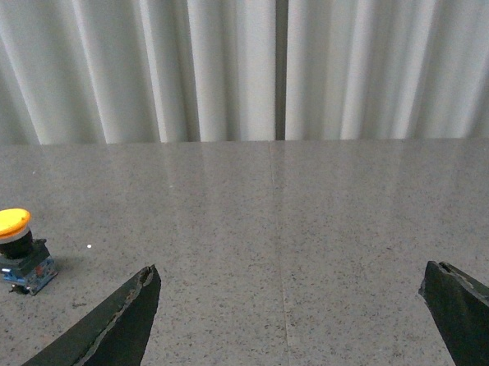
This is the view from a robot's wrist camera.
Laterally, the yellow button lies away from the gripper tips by 0.227 m left.
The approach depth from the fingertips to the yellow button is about 0.163 m.
